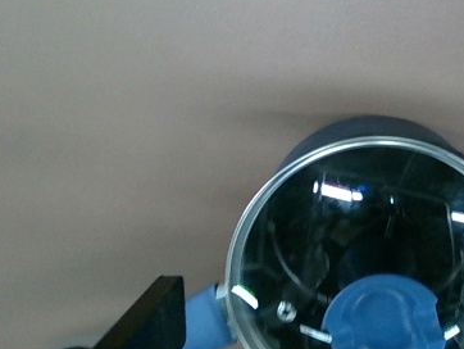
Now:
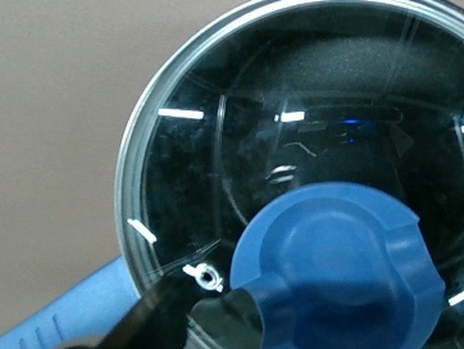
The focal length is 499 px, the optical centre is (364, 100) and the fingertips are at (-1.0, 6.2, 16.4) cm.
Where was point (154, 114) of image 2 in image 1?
[253, 219]
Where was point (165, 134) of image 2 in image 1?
[262, 224]
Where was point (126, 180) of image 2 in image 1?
[234, 260]
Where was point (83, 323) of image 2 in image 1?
[195, 342]
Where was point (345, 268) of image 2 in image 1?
[388, 322]
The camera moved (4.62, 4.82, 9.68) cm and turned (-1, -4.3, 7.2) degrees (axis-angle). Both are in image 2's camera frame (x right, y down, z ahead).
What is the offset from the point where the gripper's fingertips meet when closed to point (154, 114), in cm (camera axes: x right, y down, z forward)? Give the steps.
Same point in image 1: (253, 219)
Lens distortion: small
With the camera's turn undone = (253, 219) rotated by (1, 4.3, -7.2) degrees = (307, 219)
Disparity in x = 307 - 154 = 153 px
Pixels from centre = 307 - 364 = -57 px
Depth = (focal length * move right - pixels from centre * move ahead) / disparity = (499 * 4.62 - (-57) * 9.68) / 153 = (2305.38 - (-551.76)) / 153 = 2857.14 / 153 = 18.7 cm
Right of the camera = (x - centre x) * depth / focal length = (154 - 364) * 18.7 / 499 = -7.9 cm
Down from the camera = (y - centre y) * depth / focal length = (114 - 100) * 18.7 / 499 = 0.5 cm
From the fingertips = (right, down, depth) - fingertips = (-7.9, 0.5, 18.7) - (-1.0, 6.2, 16.4) = (-6.9, -5.7, 2.3) cm
Between the fingers? no
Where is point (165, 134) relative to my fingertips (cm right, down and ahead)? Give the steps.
Same point in image 1: (262, 224)
Lens distortion: small
With the camera's turn undone = (262, 224) rotated by (1, 4.3, -7.2) degrees = (316, 223)
Disparity in x = 316 - 165 = 151 px
Pixels from centre = 316 - 364 = -48 px
Depth = (focal length * move right - pixels from centre * move ahead) / disparity = (499 * 4.62 - (-48) * 9.68) / 151 = (2305.38 - (-464.64)) / 151 = 2770.02 / 151 = 18.3 cm
Right of the camera = (x - centre x) * depth / focal length = (165 - 364) * 18.3 / 499 = -7.3 cm
Down from the camera = (y - centre y) * depth / focal length = (134 - 100) * 18.3 / 499 = 1.2 cm
From the fingertips = (right, down, depth) - fingertips = (-7.3, 1.2, 18.3) - (-1.0, 6.2, 16.4) = (-6.3, -5.0, 1.9) cm
Between the fingers? no
